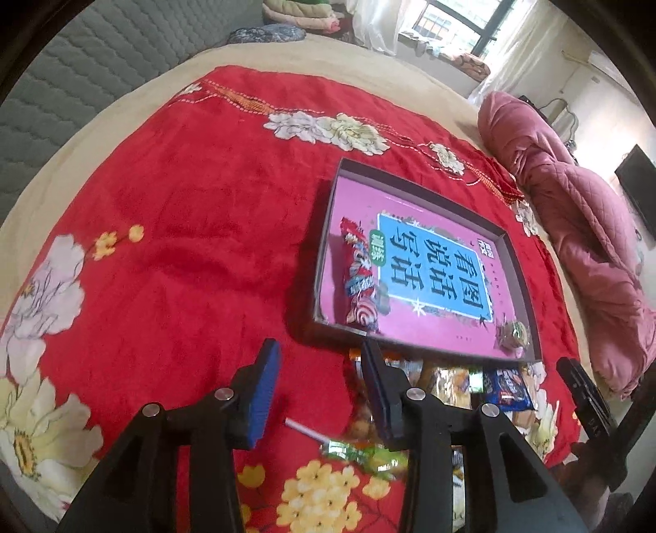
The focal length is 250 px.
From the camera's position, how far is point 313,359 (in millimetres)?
188

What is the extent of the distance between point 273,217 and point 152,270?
0.127 m

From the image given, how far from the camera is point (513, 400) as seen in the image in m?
0.179

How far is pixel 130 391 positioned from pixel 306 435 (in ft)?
0.430

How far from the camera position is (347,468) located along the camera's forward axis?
0.150 metres

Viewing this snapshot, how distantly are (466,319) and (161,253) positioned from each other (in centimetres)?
32.0

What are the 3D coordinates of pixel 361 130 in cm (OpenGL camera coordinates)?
(6.9, 26.8, -39.1)

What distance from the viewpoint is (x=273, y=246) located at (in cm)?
23.0

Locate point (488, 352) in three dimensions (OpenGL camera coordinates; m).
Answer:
(0.190, -0.083, -0.237)

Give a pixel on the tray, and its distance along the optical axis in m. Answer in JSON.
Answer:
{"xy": [513, 263], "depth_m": 0.312}

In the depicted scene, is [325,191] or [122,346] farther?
[325,191]

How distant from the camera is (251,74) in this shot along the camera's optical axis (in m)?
0.404

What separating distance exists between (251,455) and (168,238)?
19.2cm

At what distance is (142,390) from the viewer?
13.2 centimetres

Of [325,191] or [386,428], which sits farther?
[325,191]

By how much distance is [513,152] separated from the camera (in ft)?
1.812

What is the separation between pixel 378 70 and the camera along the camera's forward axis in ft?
2.475

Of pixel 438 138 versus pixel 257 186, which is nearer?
pixel 257 186
